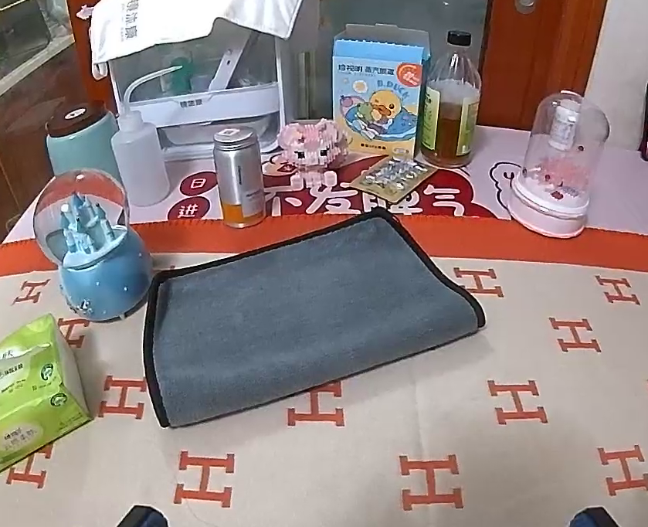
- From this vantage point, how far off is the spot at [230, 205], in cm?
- About 54.8 centimeters from the camera.
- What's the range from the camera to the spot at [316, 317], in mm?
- Depth: 437 millimeters.
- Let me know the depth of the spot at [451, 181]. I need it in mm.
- About 638 millimeters.
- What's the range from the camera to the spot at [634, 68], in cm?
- 68.5 centimeters or so.
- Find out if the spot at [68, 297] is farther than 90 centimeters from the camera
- no
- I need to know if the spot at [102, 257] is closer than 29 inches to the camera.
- yes
